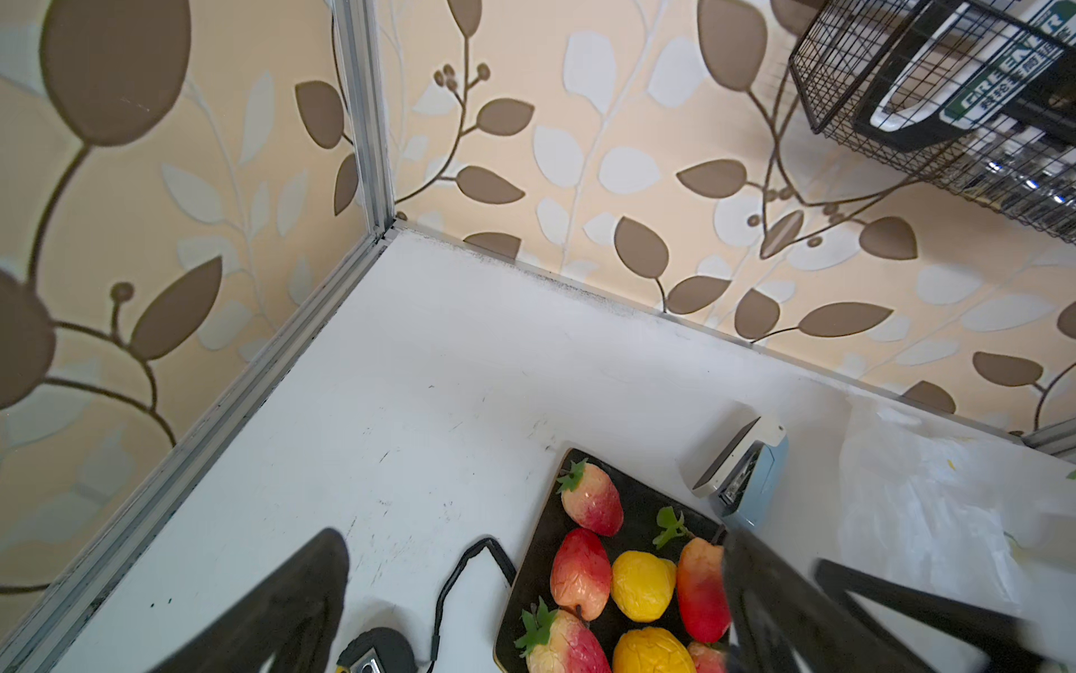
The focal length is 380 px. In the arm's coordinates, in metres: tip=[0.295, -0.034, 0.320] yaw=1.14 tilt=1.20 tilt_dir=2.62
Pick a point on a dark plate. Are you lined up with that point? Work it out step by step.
Dark plate: pixel (640, 501)
Spot straight below the gripper: (448, 650)
Gap right in the picture ≈ 0.189 m
Gap up in the picture ≈ 0.122 m
Picture right, in the arm's axes = (cos(yaw), sin(yaw)) = (cos(1.14), sin(1.14)) = (0.418, 0.909)
Picture up, in the arm's axes = (-sin(yaw), cos(yaw)) = (-0.909, 0.418)
Move = gap right · picture right + gap up · picture up = 0.189 · (0.418, 0.909) + 0.122 · (-0.909, 0.418) = (-0.032, 0.223) m
New position = tip + move = (0.295, -0.034) + (-0.032, 0.223) = (0.263, 0.189) m
Length of the move = √((-0.032)² + 0.223²) = 0.225 m
Lined up (within 0.02 m)? 0.225 ≥ 0.02, so no
